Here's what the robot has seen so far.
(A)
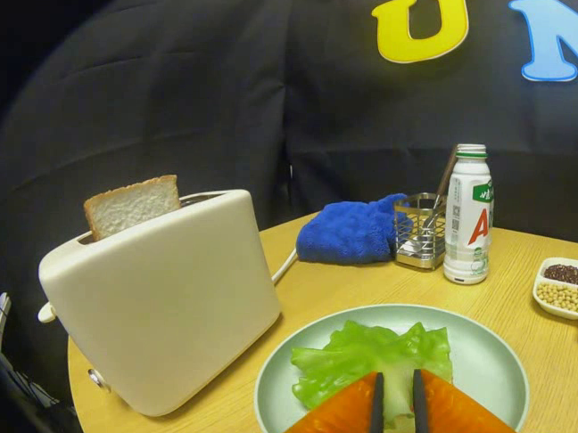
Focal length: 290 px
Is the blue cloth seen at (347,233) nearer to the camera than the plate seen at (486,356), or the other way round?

Going with the plate.

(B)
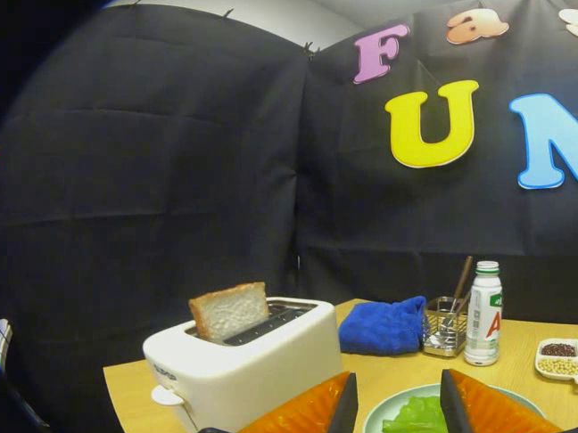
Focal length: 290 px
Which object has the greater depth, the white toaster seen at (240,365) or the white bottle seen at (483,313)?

Looks like the white bottle.

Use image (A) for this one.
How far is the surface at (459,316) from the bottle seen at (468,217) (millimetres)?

Looks like 141 mm.

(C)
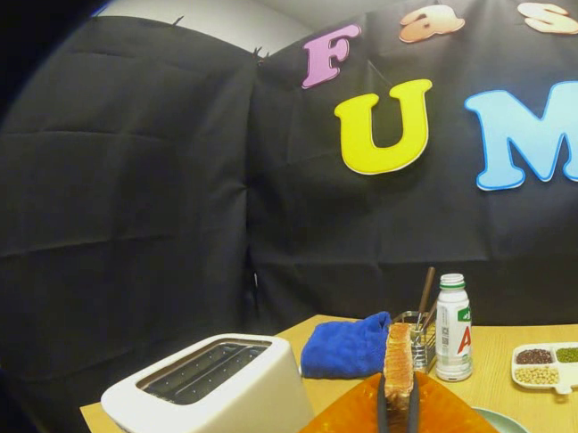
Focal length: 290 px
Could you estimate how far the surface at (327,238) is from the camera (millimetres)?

848 mm or so.

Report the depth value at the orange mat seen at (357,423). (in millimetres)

I'd estimate 79 mm.

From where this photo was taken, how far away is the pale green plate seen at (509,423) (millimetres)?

Roughly 166 mm.

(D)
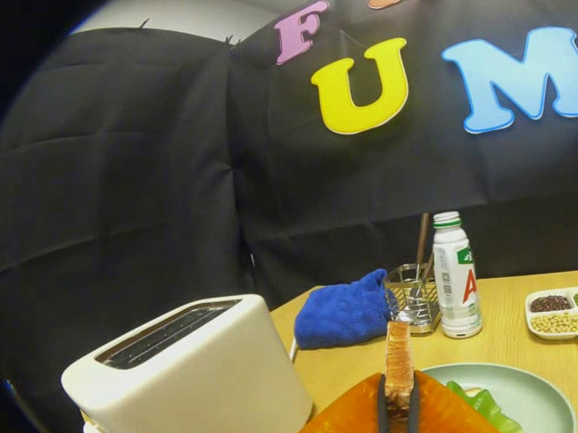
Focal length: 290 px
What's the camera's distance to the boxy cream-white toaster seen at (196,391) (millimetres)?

It's 156 mm away.

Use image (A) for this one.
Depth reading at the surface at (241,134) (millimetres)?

Close to 995 mm.

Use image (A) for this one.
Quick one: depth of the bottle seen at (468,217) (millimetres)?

The bottle seen at (468,217) sits about 292 mm away.

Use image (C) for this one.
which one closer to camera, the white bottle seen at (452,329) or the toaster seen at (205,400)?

The toaster is nearer the lens.

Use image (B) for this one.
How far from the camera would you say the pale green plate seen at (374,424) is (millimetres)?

It's 243 mm away.

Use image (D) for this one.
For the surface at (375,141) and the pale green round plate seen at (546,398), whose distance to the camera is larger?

The surface at (375,141) is the farther one.

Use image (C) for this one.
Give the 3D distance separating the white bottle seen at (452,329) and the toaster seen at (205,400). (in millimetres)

~354 mm

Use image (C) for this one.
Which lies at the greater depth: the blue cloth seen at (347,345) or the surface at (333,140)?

The surface at (333,140).

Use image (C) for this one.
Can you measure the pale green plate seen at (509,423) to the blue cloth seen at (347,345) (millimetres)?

My estimate is 326 mm.

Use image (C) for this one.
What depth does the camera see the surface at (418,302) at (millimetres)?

The surface at (418,302) sits about 630 mm away.

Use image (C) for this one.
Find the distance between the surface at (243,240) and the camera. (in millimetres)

That's 1124 mm.

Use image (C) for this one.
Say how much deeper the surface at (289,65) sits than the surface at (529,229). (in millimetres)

Roughly 631 mm farther from the camera.

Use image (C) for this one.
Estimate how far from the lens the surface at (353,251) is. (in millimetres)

The depth is 779 mm.

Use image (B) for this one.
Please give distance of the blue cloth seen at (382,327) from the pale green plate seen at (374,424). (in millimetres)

My estimate is 259 mm.

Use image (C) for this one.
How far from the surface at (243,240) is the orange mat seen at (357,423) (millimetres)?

Around 1064 mm, point to point.

